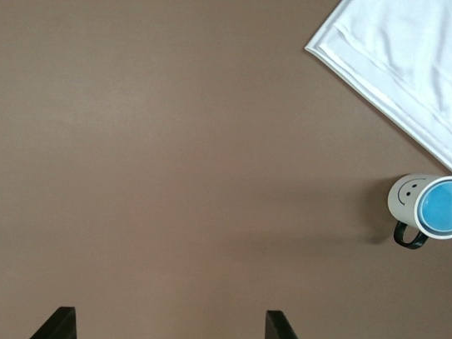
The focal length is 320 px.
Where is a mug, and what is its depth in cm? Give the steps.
Pixel: (420, 201)
Edge pixels: (421, 174), (421, 245)
Apparent size = 245 - 174 = 71 px
Real size ~ 11.4 cm
Distance from the camera = focal length * real size / apparent size = 320 * 11.4 / 71 = 51.4 cm
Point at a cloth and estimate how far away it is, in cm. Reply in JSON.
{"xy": [391, 47], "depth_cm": 51.3}
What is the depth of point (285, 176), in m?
0.560
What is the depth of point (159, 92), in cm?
54.4
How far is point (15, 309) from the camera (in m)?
0.632
